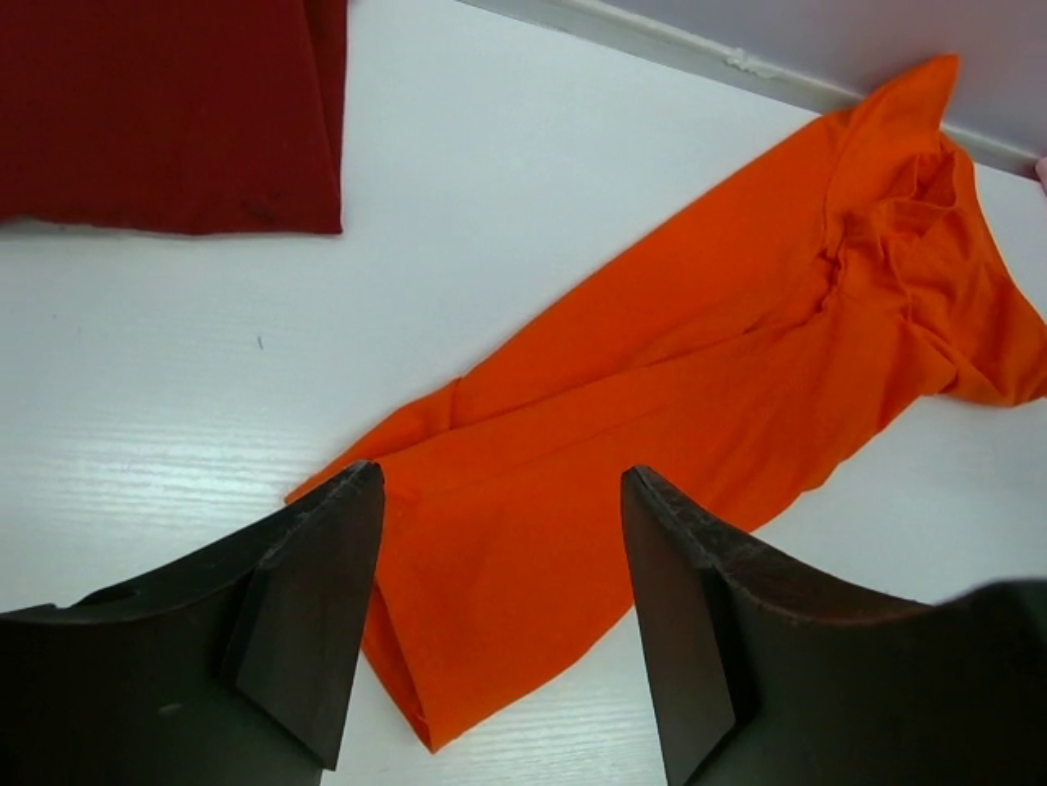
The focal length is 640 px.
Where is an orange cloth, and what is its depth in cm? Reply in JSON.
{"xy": [835, 287], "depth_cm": 46.1}
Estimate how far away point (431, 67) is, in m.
0.395
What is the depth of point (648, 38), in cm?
46.0
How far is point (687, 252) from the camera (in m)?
0.430
